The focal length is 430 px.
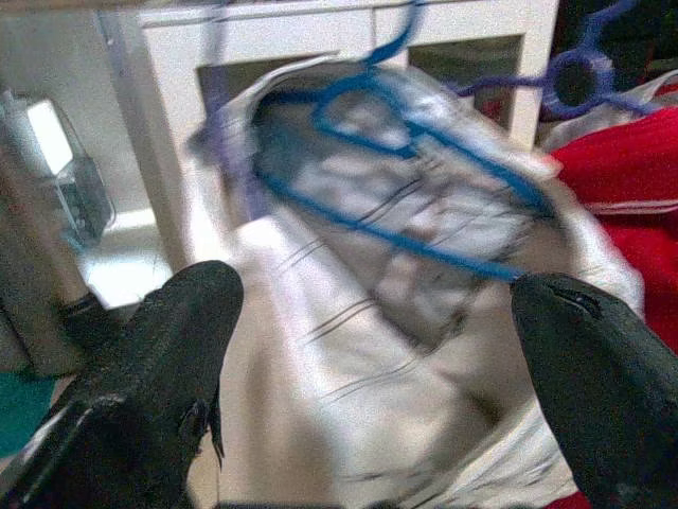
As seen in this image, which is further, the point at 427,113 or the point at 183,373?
the point at 427,113

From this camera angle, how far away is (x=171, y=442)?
67mm

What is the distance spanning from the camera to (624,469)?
6.5 centimetres

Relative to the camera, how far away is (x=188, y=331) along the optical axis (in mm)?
72

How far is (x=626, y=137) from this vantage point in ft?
0.833

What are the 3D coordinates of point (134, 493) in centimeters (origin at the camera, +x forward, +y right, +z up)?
(6.3, -3.1, -3.5)

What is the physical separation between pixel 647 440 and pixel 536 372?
0.101 feet

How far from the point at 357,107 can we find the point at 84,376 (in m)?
0.221

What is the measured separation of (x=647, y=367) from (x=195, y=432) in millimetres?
73

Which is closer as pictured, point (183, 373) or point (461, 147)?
point (183, 373)

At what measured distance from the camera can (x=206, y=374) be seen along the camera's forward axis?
79mm

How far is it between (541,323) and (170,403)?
0.235ft

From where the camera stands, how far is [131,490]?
0.204 ft

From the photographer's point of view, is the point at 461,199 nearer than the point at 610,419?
No

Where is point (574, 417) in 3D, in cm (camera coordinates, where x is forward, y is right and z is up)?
(7.8, 4.2, -2.9)

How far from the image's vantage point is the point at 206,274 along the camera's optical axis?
3.44 inches

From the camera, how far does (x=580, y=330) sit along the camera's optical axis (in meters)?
0.076

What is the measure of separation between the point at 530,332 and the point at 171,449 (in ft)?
0.241

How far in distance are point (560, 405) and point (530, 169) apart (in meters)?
0.168

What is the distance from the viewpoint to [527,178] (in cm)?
22.3

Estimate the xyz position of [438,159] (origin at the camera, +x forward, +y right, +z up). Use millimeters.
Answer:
(240, 53, 53)
